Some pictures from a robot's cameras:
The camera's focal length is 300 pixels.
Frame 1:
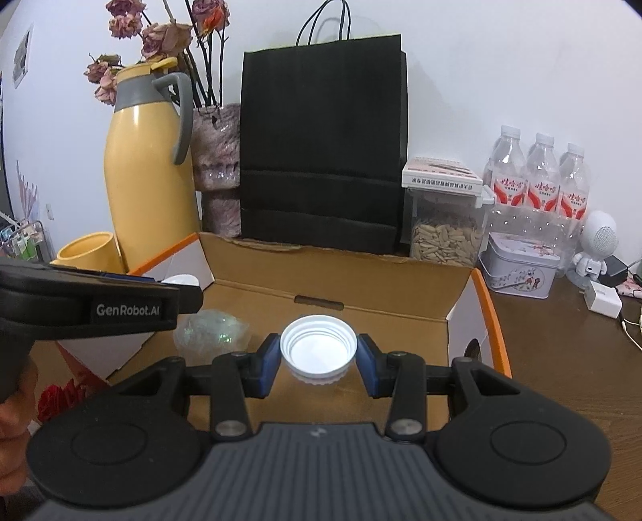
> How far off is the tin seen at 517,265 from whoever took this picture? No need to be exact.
337 mm.
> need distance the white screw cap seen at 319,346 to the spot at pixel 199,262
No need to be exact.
272 mm.
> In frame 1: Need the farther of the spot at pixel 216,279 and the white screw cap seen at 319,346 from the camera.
The spot at pixel 216,279.
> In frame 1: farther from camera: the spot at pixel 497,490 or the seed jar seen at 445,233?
The seed jar seen at 445,233.
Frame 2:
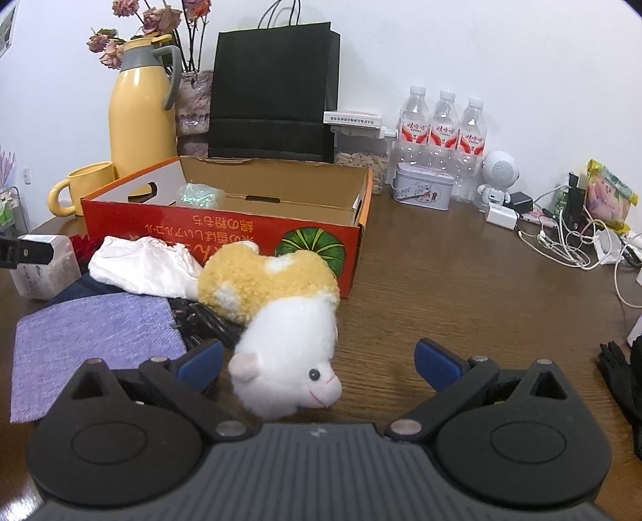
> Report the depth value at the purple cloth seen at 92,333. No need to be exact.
162 mm.
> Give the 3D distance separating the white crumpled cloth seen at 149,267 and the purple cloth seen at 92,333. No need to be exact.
75 mm.
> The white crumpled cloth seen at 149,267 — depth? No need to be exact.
218 mm.
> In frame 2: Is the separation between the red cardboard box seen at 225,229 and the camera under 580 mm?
Yes.
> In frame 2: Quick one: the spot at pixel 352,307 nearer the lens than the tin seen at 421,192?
Yes.
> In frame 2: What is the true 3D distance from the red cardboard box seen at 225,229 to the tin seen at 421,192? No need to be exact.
383 mm.
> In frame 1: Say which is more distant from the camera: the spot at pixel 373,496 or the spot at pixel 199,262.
The spot at pixel 199,262.
